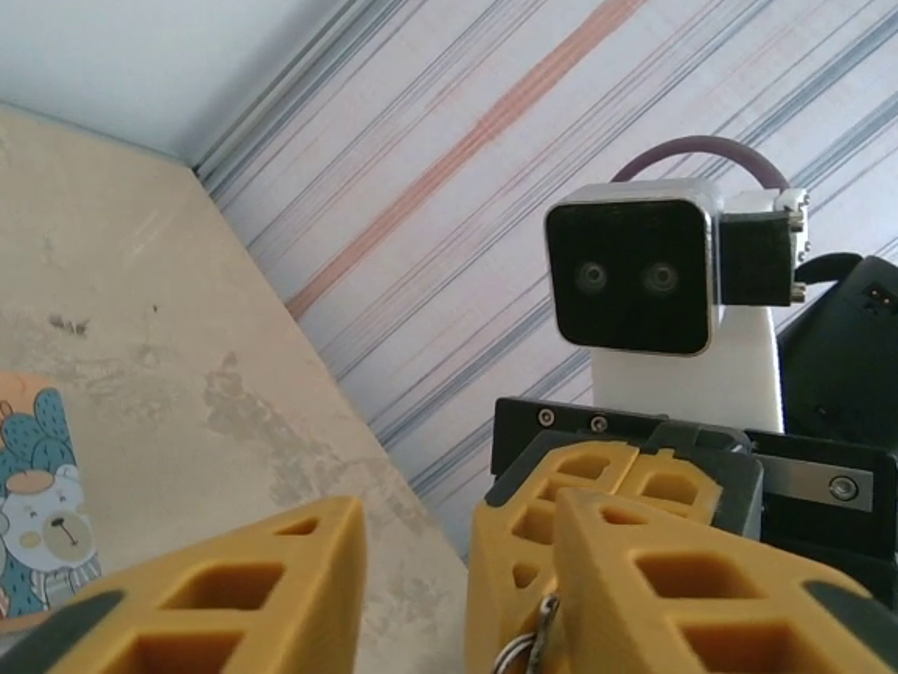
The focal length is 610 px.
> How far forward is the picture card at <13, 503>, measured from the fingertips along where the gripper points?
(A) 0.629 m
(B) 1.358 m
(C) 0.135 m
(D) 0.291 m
(C) 0.135 m
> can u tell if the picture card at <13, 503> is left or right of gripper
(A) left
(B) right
(A) left
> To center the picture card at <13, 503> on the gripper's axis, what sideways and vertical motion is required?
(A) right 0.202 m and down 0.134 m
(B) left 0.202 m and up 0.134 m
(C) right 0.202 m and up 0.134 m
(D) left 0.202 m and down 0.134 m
(D) left 0.202 m and down 0.134 m
